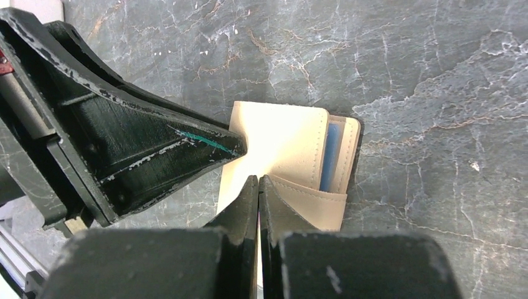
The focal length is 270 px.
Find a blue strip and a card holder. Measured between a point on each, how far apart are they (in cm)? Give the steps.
Blue strip: at (333, 155), depth ~ 14.4 cm
Card holder: at (279, 134), depth ~ 15.2 cm
Difference across the image ~ 3.1 cm
Depth difference = 15.2 - 14.4 = 0.8 cm
Distance = sqrt(difference across the image**2 + depth difference**2) = sqrt(3.1**2 + 0.8**2) = 3.2 cm
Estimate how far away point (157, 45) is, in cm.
24.9
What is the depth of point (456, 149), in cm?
12.2
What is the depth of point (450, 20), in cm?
12.4
